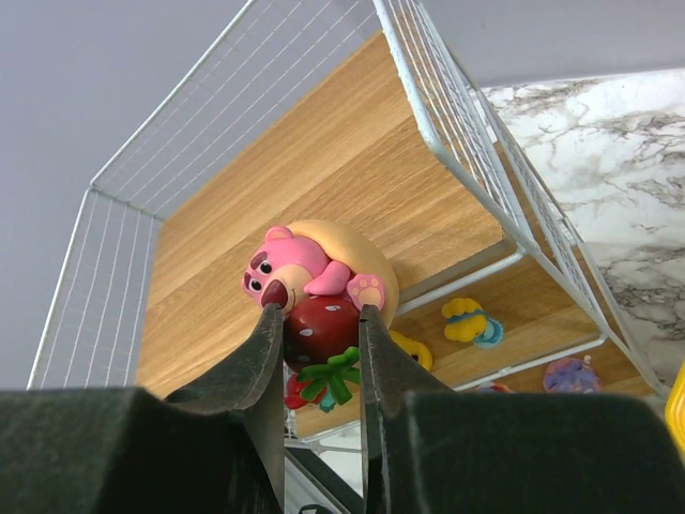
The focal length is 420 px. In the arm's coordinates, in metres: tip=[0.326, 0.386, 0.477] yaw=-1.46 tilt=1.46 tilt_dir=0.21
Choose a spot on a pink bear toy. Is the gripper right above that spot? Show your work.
Pink bear toy: pixel (291, 270)
Spot straight below the gripper: (328, 314)
Gap right in the picture ≈ -0.003 m
Gap up in the picture ≈ 0.012 m
Picture right, in the arm's axes = (cos(yaw), sin(yaw)) = (cos(-1.46), sin(-1.46)) = (0.111, -0.994)
Picture up, in the arm's axes = (-sin(yaw), cos(yaw)) = (0.994, 0.111)
Move = gap right × picture right + gap up × picture up = -0.003 × (0.111, -0.994) + 0.012 × (0.994, 0.111) = (0.012, 0.004) m
New position = tip + move = (0.326, 0.386) + (0.012, 0.004) = (0.338, 0.390) m
Length of the move = √(0.012² + 0.004²) = 0.013 m
Lined up (within 0.02 m)? 0.013 < 0.02, so yes
